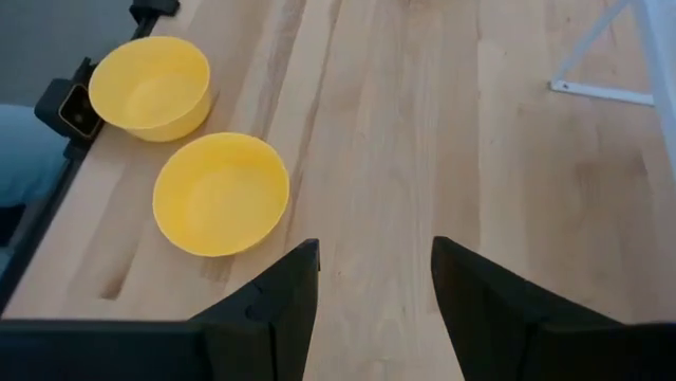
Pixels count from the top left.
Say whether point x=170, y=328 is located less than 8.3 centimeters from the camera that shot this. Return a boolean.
true
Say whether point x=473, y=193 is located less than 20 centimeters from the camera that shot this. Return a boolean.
false
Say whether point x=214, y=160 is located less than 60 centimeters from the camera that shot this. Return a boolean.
true
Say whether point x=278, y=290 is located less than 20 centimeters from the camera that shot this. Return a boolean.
true
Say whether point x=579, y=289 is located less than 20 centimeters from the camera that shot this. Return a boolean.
false
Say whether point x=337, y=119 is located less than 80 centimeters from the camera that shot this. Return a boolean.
true
